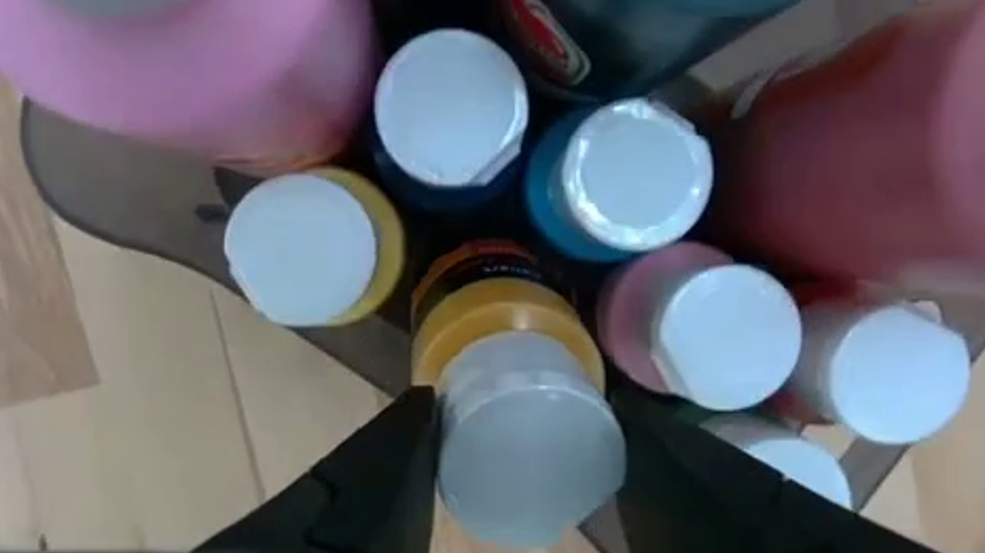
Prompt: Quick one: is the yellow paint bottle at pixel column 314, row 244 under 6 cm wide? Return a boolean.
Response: True

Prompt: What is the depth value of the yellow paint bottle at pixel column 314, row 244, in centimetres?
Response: 12.1 cm

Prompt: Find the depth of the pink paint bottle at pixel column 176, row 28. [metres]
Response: 0.079 m

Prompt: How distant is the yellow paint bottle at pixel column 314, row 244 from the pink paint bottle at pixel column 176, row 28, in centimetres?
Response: 4.8 cm

